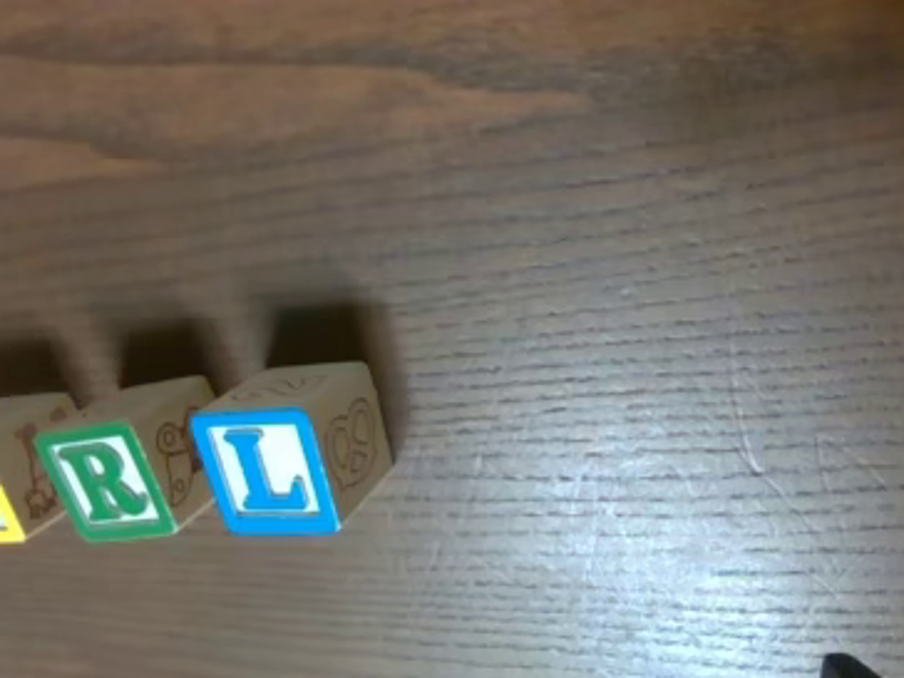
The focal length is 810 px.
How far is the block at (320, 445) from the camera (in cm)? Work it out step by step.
Physical size ~ 4.0 cm
Opposite edges: (208, 478), (383, 428)
Size in the image = sqrt((383 - 208)**2 + (478 - 428)**2) = 182 px
Distance from the camera = focal length * physical size / size in the image = 810 * 4.0 / 182 = 17.8 cm
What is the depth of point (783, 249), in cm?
16.2
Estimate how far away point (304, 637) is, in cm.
23.8
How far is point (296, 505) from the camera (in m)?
0.18
